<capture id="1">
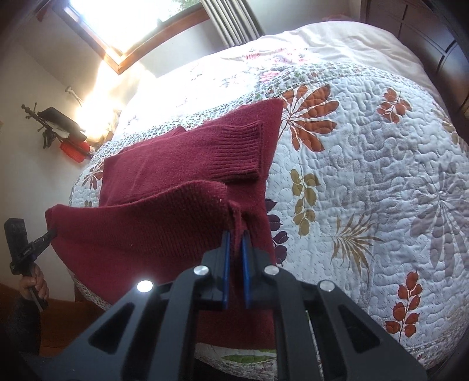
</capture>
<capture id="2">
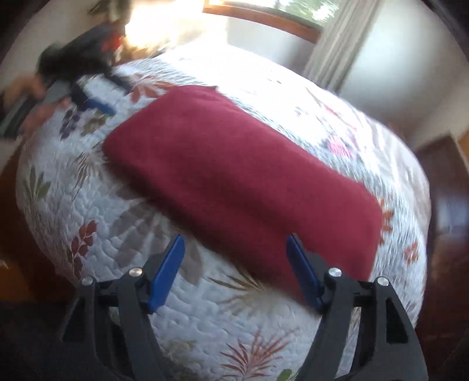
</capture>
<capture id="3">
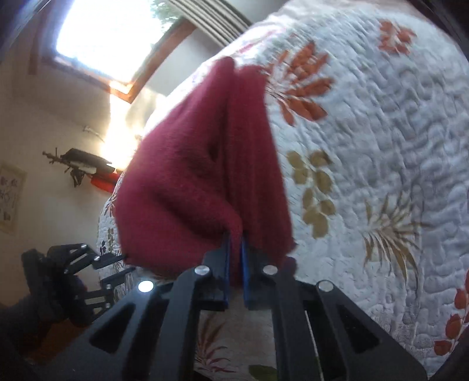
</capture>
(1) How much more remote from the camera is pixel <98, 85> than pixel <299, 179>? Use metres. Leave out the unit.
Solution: 1.340
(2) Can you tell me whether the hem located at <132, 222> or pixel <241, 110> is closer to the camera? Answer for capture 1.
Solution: hem located at <132, 222>
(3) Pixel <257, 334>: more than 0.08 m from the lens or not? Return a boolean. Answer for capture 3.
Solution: true
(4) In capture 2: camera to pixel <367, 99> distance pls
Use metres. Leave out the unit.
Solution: 1.206
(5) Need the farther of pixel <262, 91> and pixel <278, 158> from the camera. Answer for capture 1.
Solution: pixel <262, 91>
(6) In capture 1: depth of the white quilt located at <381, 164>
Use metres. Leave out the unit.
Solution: 0.210
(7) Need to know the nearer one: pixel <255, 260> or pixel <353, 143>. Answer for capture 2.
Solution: pixel <255, 260>
